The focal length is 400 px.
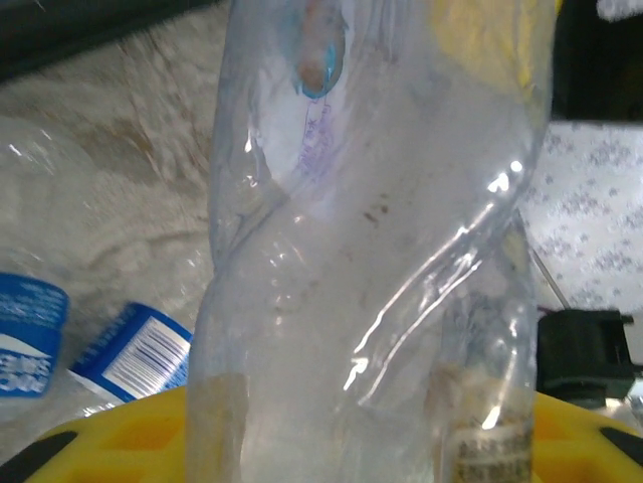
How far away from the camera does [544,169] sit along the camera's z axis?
600 millimetres

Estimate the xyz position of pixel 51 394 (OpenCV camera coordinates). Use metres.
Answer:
(-0.141, 0.078, 0.200)

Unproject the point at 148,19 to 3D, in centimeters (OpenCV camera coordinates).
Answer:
(-13.8, -17.2, 30.2)

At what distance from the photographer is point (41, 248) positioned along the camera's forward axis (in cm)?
21.7

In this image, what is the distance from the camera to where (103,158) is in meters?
0.255

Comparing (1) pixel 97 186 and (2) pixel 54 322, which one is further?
(1) pixel 97 186

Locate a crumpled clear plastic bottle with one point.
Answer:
[372, 252]

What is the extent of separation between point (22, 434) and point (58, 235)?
103 mm

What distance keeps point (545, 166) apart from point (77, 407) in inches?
25.18

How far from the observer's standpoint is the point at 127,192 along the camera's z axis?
0.847 ft

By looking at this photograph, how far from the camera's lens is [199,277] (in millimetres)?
272

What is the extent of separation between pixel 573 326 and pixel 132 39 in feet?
1.472

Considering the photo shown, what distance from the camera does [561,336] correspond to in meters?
0.364

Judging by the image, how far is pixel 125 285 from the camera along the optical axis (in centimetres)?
24.0

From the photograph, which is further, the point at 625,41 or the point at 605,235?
the point at 605,235

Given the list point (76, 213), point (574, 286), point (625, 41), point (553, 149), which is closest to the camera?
point (625, 41)

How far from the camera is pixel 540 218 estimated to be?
0.646 metres

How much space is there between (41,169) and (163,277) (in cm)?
9.4
